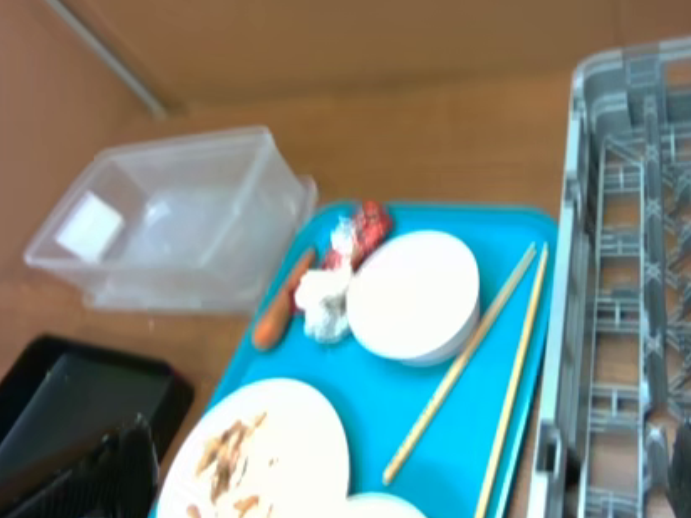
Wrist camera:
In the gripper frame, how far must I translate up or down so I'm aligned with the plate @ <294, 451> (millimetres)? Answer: Should be 278 millimeters down.
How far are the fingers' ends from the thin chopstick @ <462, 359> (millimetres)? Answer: 368 millimeters, roughly.
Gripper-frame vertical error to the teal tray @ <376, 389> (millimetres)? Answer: Shift 242 millimeters down.
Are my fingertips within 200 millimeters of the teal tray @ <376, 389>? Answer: No
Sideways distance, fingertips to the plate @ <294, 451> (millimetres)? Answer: From here, 101 millimeters left.
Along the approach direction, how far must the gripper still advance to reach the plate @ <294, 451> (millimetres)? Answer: Looks like 273 millimeters.
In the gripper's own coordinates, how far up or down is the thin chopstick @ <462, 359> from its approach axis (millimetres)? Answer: Go 204 millimeters down.
